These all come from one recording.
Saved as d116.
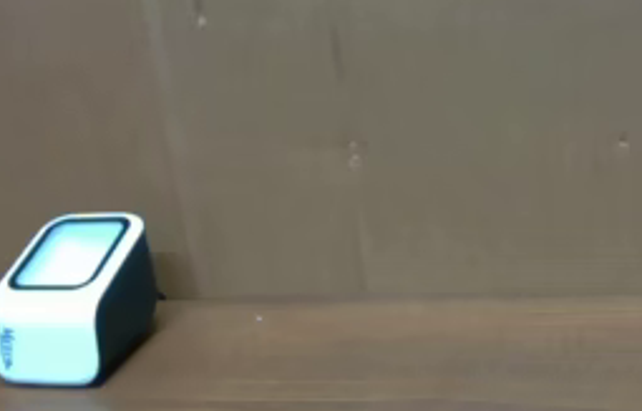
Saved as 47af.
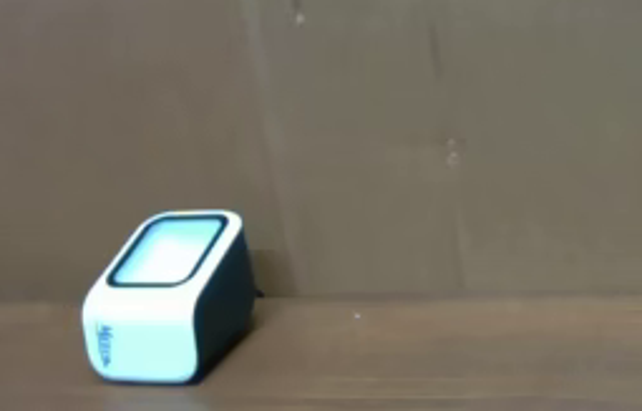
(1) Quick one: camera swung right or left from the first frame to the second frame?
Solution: left
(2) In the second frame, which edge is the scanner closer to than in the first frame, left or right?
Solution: right
